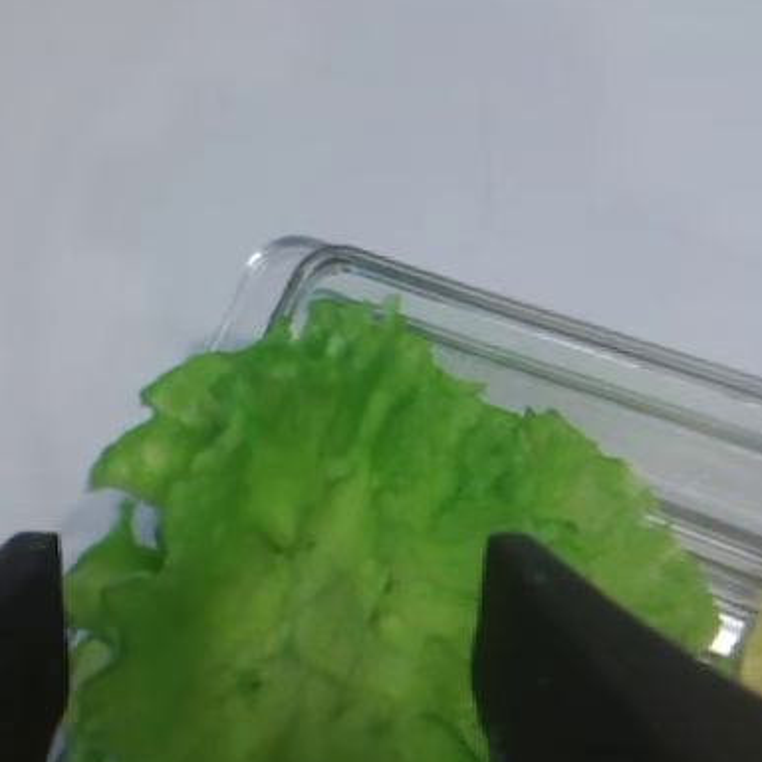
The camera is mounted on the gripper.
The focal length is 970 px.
Please tell me the depth of the lettuce as seen from the camera.
1: 9 centimetres
2: 17 centimetres
3: 3 centimetres
4: 5 centimetres
2
alignment move for the lettuce?
1: right 0 centimetres, up 5 centimetres
2: right 0 centimetres, down 5 centimetres
2
